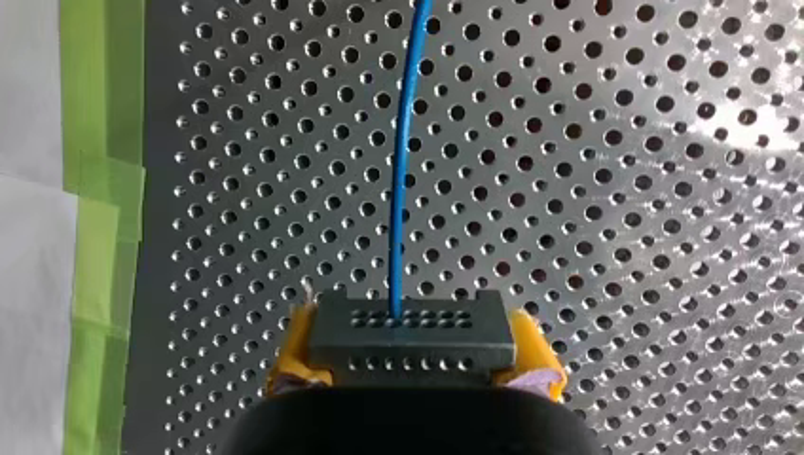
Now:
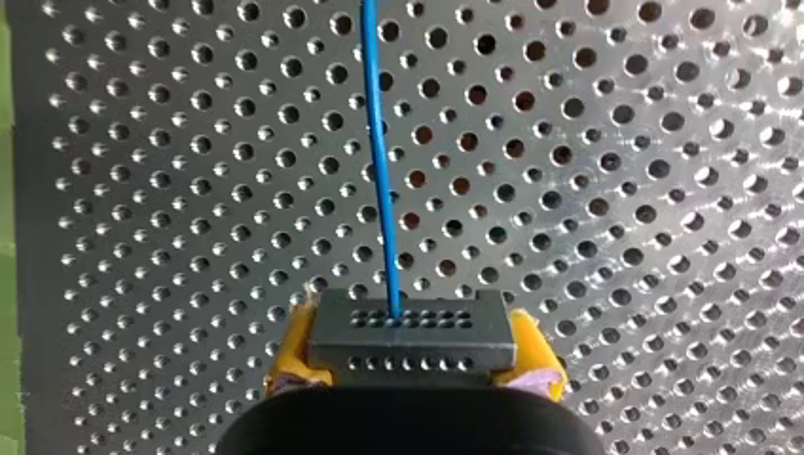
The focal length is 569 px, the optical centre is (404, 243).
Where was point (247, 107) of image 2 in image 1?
[330, 234]
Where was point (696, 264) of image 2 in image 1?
[681, 370]
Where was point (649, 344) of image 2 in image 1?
[644, 430]
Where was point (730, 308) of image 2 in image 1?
[708, 404]
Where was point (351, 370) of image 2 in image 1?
moved
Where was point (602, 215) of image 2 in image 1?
[606, 329]
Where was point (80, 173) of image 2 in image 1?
[192, 279]
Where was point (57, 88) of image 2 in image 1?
[181, 215]
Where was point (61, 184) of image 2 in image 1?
[175, 287]
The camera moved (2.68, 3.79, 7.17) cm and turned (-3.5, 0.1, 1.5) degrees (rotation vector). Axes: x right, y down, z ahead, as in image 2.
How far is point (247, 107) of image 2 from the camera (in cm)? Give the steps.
In image 1: (330, 234)
Lens distortion: small
Corrected for the turn = (330, 234) rotated by (3.5, -0.1, -1.5) degrees = (328, 201)
Shift in y = 201 − 107 = 94 px
Pixels from centre = 201 − 243 = -42 px
Depth = (focal length × move down − pixels from centre × move ahead) / shift = (569 × 3.79 − (-42) × 7.17) / 94 = (2156.51 − (-301.14)) / 94 = 2457.65 / 94 = 26.1 cm
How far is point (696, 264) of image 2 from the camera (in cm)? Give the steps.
In image 1: (681, 370)
Lens distortion: small
Corrected for the turn = (681, 370) rotated by (3.5, -0.1, -1.5) degrees = (679, 327)
Shift in y = 327 − 264 = 63 px
Pixels from centre = 327 − 243 = 84 px
Depth = (focal length × move down − pixels from centre × move ahead) / shift = (569 × 3.79 − 84 × 7.17) / 63 = (2156.51 − 602.28) / 63 = 1554.23 / 63 = 24.7 cm
